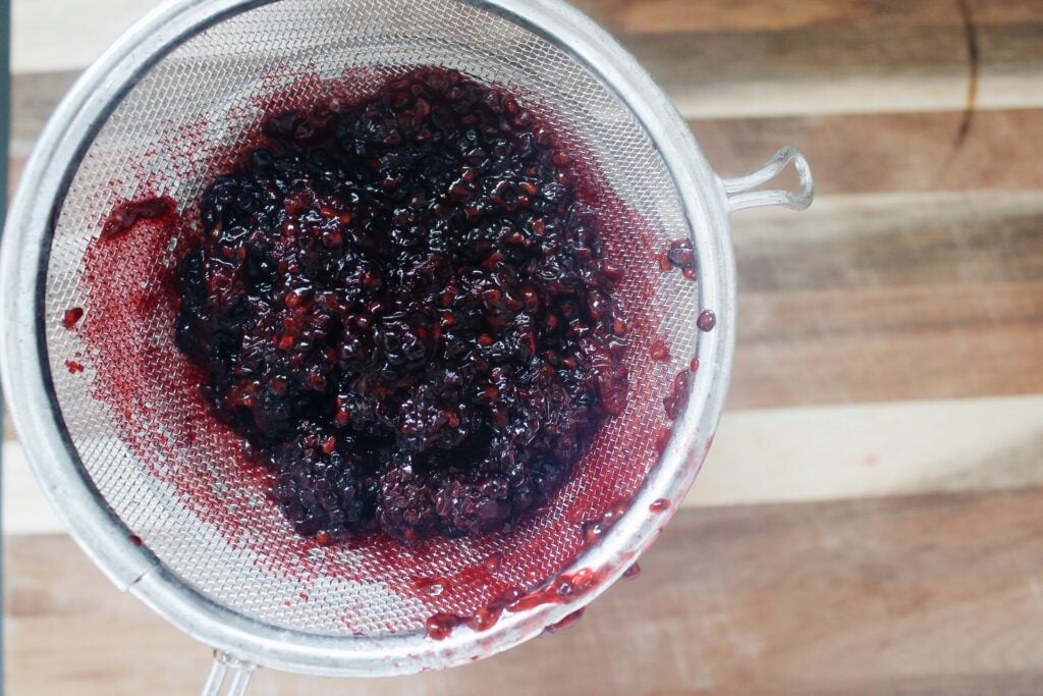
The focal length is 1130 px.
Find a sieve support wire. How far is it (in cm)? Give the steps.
Location: (767, 174)
Edges: (726, 195), (811, 173)
Span in the image = √((811 - 726)² + (195 - 173)²) = 88 px
Actual span ≈ 2.1 cm
Depth = focal length · actual span / span in the image = 1130 · 2.1 / 88 = 27.0 cm
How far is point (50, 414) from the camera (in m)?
0.272
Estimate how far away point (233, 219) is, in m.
0.287
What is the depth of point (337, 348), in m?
0.279
